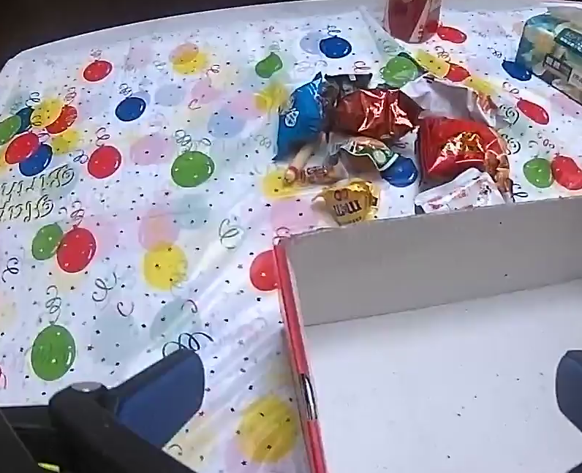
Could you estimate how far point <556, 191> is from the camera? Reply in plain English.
506 millimetres or so.
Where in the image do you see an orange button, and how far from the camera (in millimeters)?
I'd need a view that shows the orange button, and this one doesn't.
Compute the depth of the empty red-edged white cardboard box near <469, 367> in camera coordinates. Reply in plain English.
The camera is 399 millimetres from the empty red-edged white cardboard box near <469, 367>.
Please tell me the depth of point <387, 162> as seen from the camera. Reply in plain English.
Looks like 512 millimetres.
